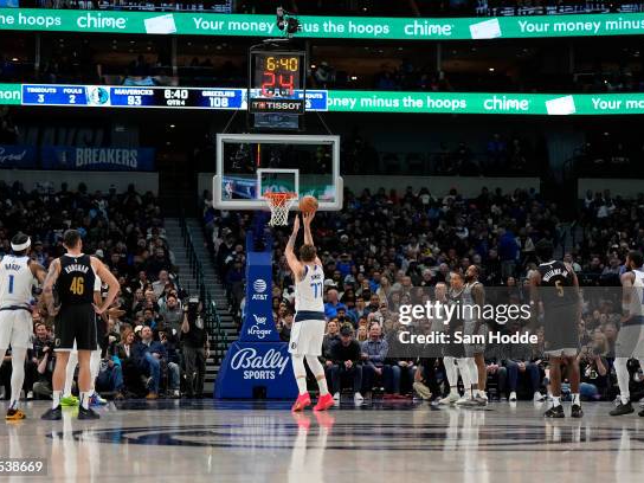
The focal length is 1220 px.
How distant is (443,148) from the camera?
41321mm

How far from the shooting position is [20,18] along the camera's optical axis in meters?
37.0

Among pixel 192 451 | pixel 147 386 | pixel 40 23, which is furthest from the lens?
pixel 40 23

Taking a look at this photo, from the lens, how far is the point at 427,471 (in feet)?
30.6

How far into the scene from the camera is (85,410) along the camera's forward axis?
14.3m

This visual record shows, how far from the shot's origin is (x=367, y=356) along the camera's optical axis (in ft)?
69.5

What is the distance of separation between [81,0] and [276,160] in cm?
1383

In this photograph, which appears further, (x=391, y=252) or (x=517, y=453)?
(x=391, y=252)

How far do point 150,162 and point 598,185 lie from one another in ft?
46.7

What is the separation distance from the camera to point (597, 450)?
11052 mm

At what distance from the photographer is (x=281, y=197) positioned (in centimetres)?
2076

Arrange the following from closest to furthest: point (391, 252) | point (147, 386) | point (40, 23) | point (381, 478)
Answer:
point (381, 478), point (147, 386), point (391, 252), point (40, 23)

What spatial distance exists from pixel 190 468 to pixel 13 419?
5454 mm

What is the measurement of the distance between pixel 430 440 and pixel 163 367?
32.4 feet

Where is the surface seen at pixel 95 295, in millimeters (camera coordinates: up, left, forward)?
(-681, 2865, 15432)

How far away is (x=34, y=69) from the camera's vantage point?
3664 centimetres

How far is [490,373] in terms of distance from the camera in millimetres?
21490

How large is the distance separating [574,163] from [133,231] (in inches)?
631

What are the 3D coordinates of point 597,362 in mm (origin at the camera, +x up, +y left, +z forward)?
(-2100, -4764, 21150)

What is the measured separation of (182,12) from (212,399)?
2061 centimetres

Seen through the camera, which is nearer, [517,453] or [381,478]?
[381,478]

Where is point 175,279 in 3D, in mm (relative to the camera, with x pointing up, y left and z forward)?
(-871, 3311, 27650)
